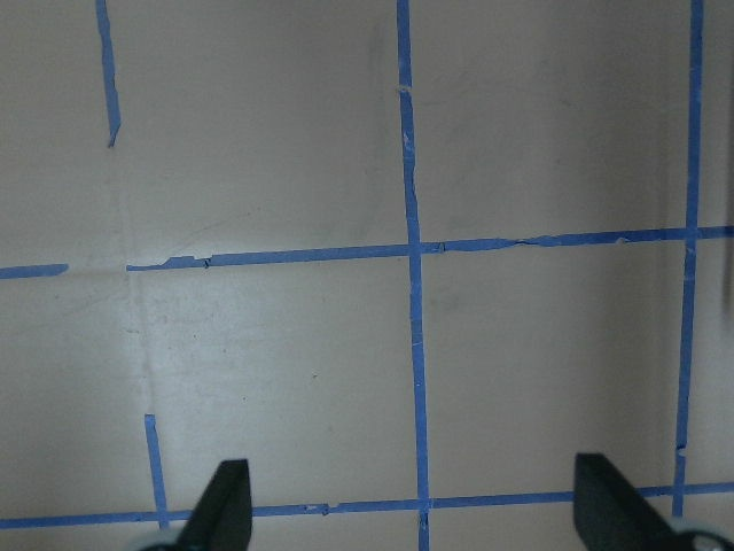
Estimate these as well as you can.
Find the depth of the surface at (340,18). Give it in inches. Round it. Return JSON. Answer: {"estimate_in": 17}
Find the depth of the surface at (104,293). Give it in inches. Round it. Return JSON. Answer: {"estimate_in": 18}
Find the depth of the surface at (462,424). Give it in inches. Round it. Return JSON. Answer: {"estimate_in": 19}
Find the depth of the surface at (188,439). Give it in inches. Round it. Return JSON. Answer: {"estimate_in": 19}
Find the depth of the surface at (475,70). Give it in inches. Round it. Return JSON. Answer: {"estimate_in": 17}
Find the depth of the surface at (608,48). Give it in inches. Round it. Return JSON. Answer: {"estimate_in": 17}
